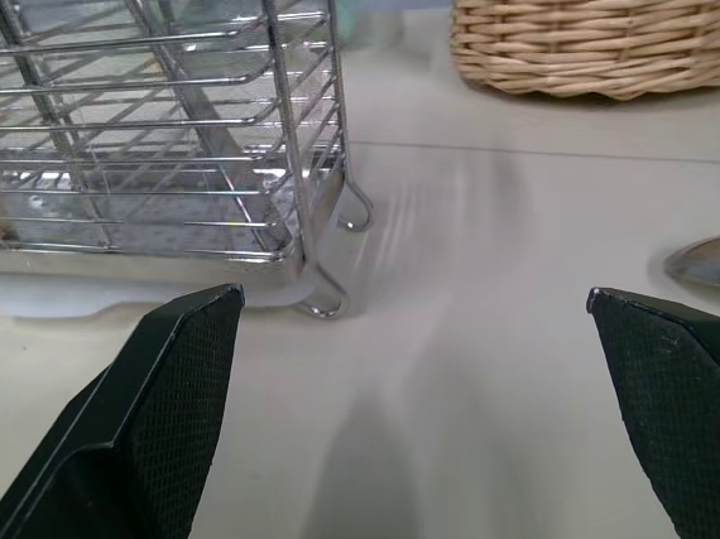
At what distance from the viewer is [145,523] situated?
61 millimetres

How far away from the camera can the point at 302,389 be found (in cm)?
13.9

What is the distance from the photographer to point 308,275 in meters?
0.16

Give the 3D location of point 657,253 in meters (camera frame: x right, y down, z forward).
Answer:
(0.105, -0.006, 0.178)

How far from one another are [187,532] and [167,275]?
105 millimetres

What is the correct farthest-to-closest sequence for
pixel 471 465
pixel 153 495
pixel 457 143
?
pixel 457 143 > pixel 471 465 > pixel 153 495

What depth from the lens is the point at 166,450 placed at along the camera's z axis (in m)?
0.07

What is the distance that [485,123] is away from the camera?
0.29 m

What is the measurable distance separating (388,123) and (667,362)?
24.9 cm

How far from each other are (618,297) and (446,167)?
0.539 feet

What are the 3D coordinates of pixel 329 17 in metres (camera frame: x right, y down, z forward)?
(-0.011, -0.086, 0.169)

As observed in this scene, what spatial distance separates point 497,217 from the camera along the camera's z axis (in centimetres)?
20.7

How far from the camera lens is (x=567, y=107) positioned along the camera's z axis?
296mm

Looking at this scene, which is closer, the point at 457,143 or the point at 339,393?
the point at 339,393

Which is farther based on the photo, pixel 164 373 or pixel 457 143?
pixel 457 143

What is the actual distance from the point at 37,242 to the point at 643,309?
0.17 metres

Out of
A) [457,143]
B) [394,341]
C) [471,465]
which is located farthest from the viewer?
[457,143]

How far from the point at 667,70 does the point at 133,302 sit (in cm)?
29.4

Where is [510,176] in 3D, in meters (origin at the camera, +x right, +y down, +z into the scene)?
(0.070, -0.044, 0.235)

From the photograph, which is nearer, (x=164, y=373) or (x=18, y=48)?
(x=164, y=373)

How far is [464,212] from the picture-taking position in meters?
0.21

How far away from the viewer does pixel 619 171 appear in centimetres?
23.0

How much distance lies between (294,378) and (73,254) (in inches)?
3.41
